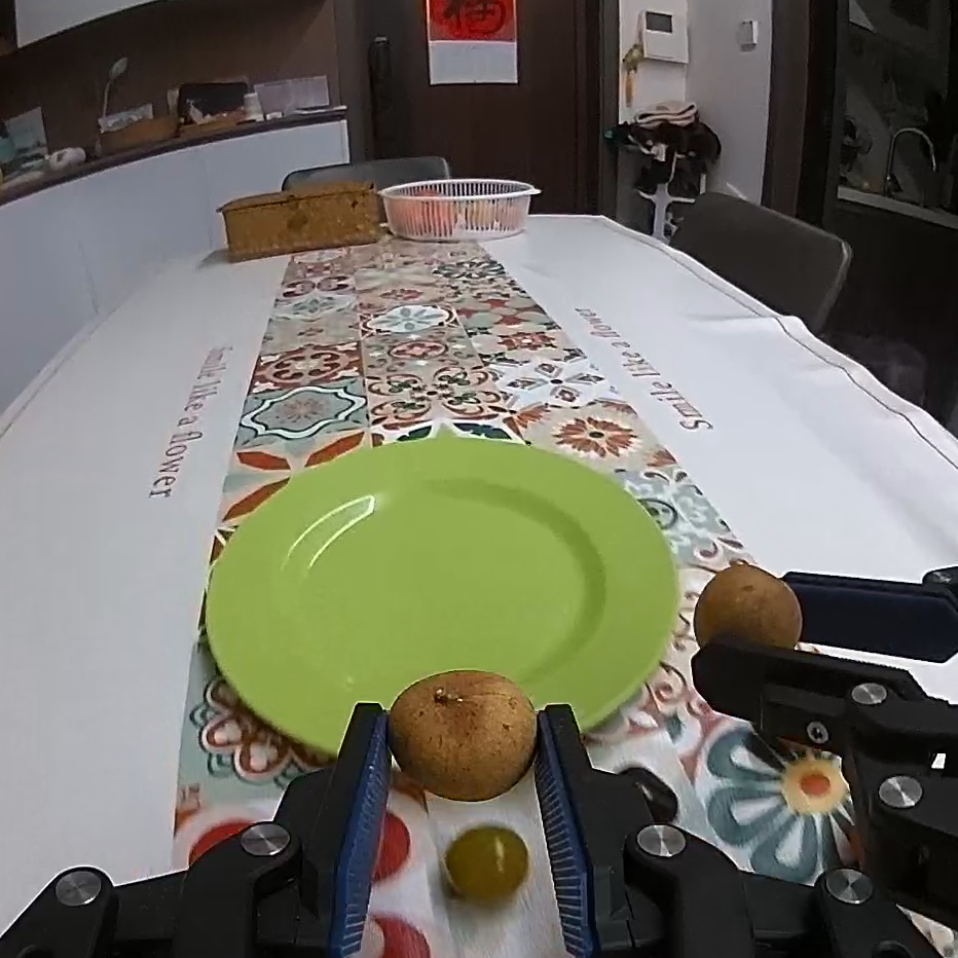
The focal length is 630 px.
**Question:** If the small brown fruit at pixel (466, 728) were moved to exactly where the patterned runner at pixel (385, 343) is, would it look smaller in the photo?
(1) no
(2) yes
**Answer:** 2

**Question:** If an ultrasonic sensor beside the lens pinged both, which echo would return last: the small brown fruit at pixel (466, 728) or the patterned runner at pixel (385, 343)?
(1) the patterned runner
(2) the small brown fruit
**Answer:** 1

